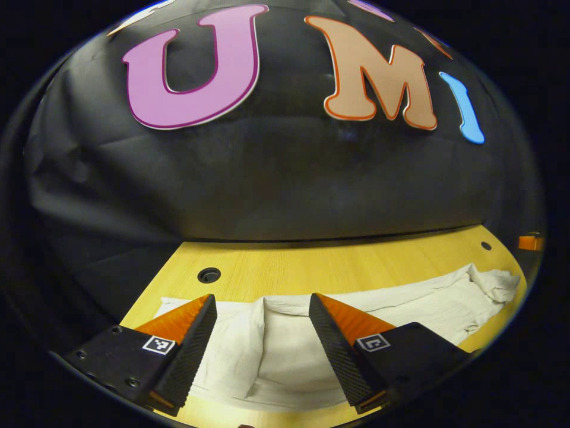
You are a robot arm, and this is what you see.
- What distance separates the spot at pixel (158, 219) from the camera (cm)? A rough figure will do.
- 40cm
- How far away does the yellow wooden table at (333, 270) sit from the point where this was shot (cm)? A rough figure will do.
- 38cm
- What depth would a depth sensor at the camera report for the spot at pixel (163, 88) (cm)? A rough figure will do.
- 21cm
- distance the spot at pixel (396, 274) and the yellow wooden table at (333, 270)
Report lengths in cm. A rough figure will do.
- 15cm
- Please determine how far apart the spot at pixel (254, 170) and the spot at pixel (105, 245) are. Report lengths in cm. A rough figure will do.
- 48cm
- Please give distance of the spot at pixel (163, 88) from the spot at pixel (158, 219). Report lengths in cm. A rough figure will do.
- 35cm
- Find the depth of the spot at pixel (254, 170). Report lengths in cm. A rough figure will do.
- 34cm
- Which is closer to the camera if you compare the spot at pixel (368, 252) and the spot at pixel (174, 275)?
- the spot at pixel (174, 275)
